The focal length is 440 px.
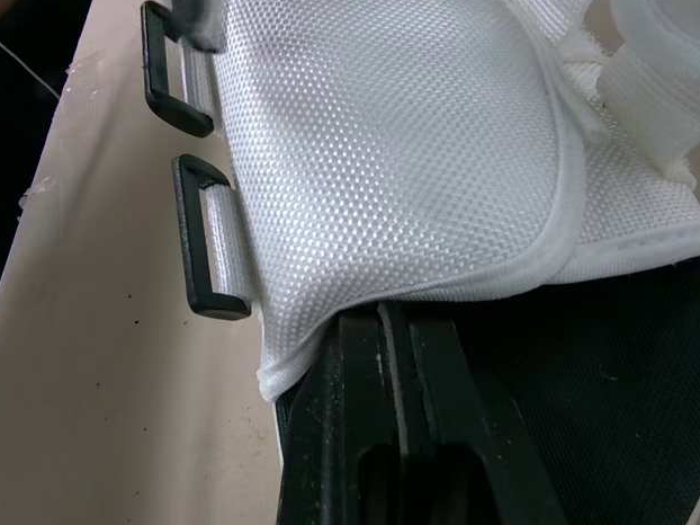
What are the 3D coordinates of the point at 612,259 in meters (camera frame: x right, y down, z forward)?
(0.051, 0.000, 0.085)

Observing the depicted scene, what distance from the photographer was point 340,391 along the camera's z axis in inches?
2.36

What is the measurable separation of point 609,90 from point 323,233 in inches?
2.81

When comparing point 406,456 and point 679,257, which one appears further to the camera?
point 679,257

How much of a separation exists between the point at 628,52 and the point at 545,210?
38 millimetres

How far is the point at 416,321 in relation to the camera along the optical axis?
70mm

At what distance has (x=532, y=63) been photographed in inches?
3.90

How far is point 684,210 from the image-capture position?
0.294 feet

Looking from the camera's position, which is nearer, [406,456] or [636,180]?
[406,456]

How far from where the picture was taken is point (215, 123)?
11.1 centimetres

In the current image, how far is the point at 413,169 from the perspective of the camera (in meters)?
0.080

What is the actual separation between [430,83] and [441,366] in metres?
0.059

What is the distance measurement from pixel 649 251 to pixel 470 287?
4.2 cm

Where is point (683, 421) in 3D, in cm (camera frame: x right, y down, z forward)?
(5.8, 2.8, 7.5)

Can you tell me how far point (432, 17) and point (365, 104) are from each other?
0.032 metres

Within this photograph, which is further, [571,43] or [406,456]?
[571,43]

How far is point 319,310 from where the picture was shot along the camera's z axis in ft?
0.255

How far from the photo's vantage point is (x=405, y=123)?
85 mm

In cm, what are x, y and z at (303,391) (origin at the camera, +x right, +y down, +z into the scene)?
(-0.7, 1.9, 6.6)

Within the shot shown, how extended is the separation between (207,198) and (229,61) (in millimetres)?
33

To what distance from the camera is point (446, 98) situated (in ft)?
0.294
